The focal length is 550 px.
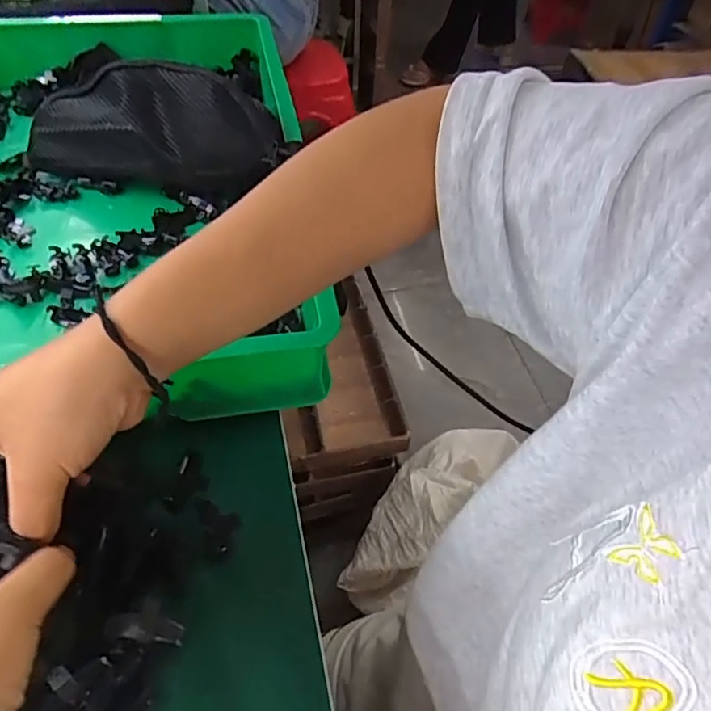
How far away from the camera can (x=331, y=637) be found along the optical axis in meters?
0.525

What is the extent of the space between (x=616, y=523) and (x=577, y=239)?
0.124 metres

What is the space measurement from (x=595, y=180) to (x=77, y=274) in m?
0.416

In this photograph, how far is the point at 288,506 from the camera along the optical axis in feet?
1.181

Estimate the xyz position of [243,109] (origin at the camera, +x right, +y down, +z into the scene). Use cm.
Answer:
(-9.6, -21.1, 47.3)

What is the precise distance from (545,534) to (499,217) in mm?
178

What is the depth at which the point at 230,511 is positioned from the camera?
1.172 ft

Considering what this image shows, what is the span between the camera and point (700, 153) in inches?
8.48

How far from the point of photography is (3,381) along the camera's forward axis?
23.4 centimetres

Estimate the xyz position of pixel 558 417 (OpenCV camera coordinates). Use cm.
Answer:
(9.9, 3.0, 27.0)

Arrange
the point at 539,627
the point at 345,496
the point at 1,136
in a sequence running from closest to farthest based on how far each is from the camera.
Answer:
the point at 539,627 → the point at 1,136 → the point at 345,496

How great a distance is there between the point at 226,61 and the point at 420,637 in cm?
69.3

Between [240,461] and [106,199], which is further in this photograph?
[106,199]

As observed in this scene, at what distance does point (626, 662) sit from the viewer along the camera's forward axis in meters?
0.204

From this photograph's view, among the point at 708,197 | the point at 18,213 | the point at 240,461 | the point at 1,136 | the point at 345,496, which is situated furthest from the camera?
the point at 345,496

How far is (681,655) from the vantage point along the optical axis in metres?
0.194

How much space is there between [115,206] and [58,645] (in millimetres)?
405

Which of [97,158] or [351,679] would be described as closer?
[351,679]

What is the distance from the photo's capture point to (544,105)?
260mm

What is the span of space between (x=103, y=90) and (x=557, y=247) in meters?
0.461

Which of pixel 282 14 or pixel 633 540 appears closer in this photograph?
pixel 633 540

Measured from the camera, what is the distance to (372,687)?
1.463ft

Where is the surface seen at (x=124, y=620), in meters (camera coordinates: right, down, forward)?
(-0.124, 0.143, 0.296)
